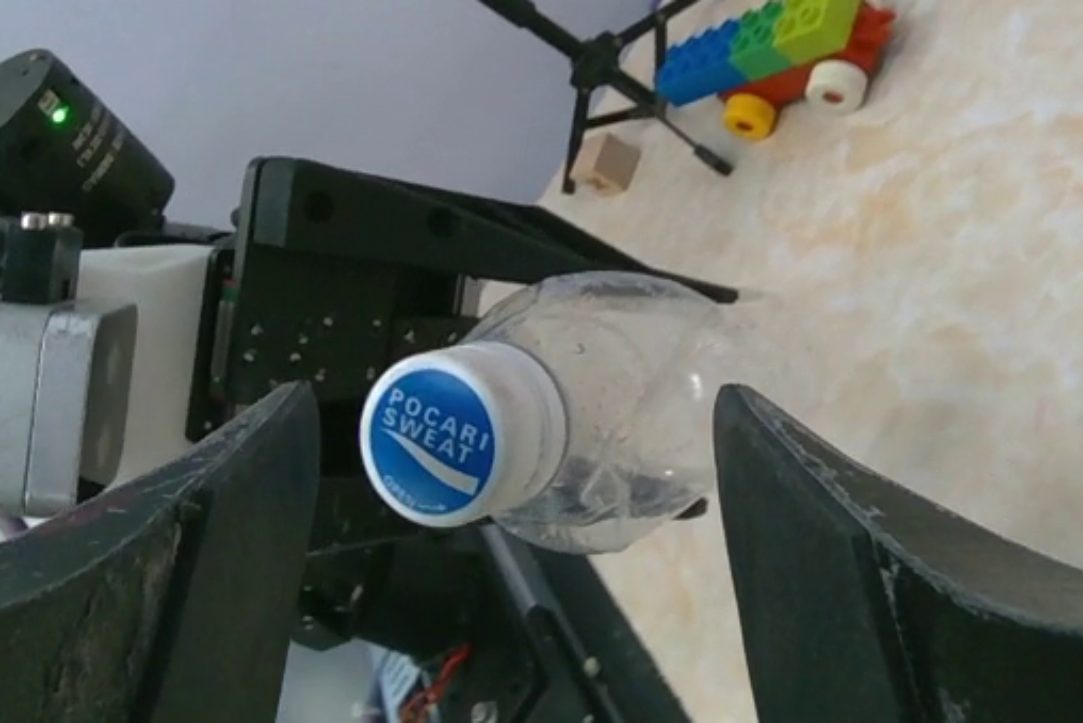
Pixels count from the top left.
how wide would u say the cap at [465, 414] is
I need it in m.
It's about 0.036 m across.
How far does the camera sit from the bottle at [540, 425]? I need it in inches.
It's about 6.3 in away.
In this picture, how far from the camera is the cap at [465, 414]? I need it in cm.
Close to 15.1 cm.
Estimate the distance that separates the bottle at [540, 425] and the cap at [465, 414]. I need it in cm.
1.6 cm
